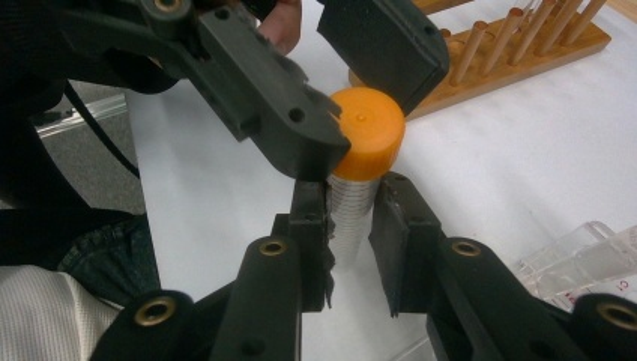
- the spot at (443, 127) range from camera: 279 mm.
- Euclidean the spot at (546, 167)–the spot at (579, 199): 32 mm.
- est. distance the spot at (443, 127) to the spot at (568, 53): 141 mm.
